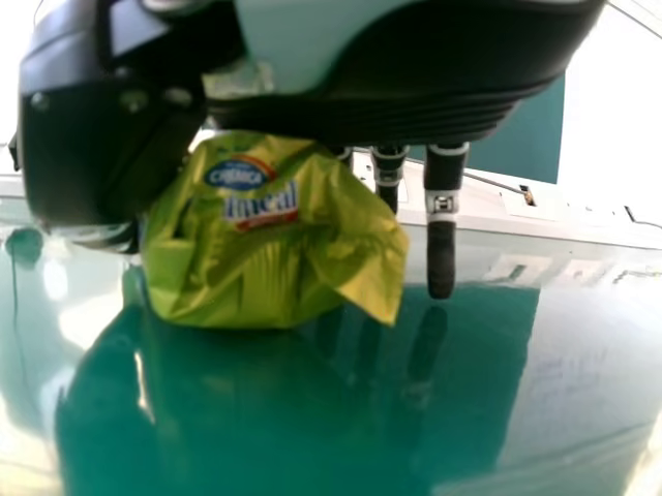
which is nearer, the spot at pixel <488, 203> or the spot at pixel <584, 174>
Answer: the spot at pixel <488, 203>
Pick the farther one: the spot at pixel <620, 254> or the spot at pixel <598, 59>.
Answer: the spot at pixel <598, 59>
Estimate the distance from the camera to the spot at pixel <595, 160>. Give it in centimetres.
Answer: 73.2 cm
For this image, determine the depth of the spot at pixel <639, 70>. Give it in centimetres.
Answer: 72.6 cm
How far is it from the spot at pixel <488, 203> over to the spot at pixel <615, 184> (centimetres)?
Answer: 43.3 cm
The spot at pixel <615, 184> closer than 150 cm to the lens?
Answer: yes
